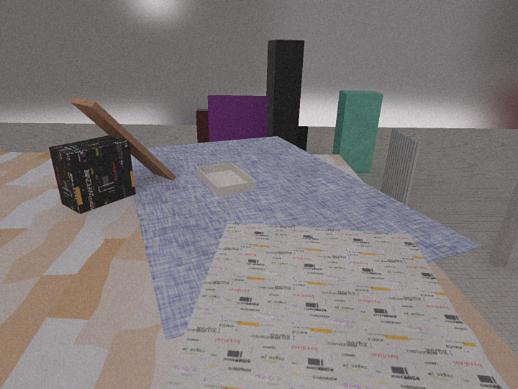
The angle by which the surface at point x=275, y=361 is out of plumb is 90 deg.
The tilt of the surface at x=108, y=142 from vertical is 88 deg.
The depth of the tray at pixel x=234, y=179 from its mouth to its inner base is 1.2 centimetres.
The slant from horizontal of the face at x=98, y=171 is 90 deg.
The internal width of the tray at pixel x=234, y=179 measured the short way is 5.6 centimetres.
